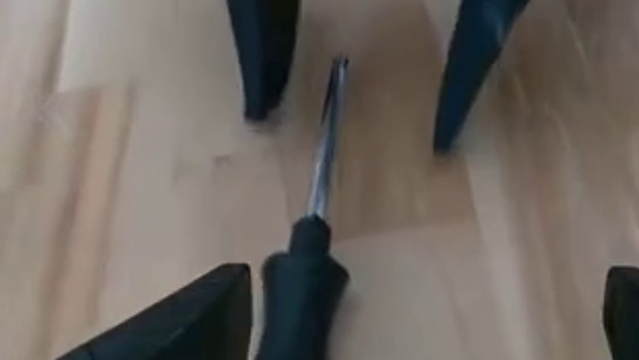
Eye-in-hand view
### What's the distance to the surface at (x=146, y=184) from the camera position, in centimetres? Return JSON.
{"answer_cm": 20.8}

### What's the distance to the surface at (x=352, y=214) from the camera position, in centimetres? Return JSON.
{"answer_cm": 18.8}

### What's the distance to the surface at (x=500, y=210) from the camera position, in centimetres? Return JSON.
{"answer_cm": 17.9}

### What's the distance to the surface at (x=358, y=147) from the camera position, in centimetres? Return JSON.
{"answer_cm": 19.9}

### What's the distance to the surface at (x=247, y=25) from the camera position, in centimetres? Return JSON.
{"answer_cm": 19.2}

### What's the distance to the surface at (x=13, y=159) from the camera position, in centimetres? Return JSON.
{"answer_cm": 22.4}

